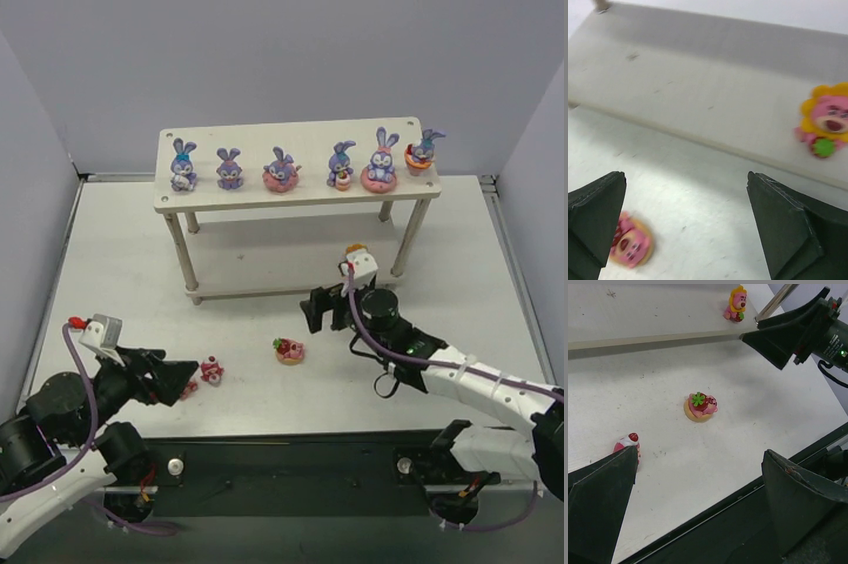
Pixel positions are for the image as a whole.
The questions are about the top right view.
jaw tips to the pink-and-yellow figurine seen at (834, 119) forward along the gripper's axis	5.5 centimetres
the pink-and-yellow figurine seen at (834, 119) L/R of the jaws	Right
